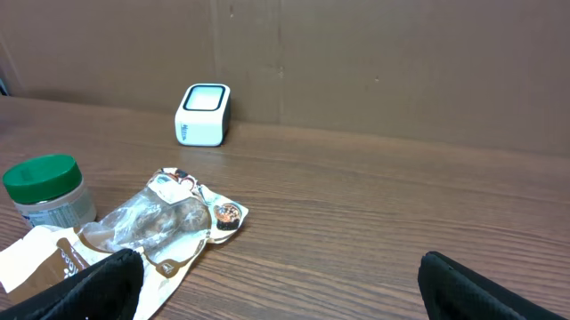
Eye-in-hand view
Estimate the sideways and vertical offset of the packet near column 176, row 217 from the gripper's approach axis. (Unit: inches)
Move 4.8 in to the left and 5.0 in down.
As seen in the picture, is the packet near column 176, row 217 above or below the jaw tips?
The packet near column 176, row 217 appears above the jaw tips in the picture.
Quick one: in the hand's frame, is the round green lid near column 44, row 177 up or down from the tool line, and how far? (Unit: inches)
It's 2.8 in down.
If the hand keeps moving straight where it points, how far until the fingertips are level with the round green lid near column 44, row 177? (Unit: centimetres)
About 19.1 cm, forward only.
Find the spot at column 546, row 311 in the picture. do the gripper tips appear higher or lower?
In the picture, the gripper tips appear higher than the spot at column 546, row 311.
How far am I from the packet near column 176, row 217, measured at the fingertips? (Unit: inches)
I'd put it at 10.4 in.
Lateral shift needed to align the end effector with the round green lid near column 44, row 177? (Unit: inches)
9.9 in to the left, roughly.
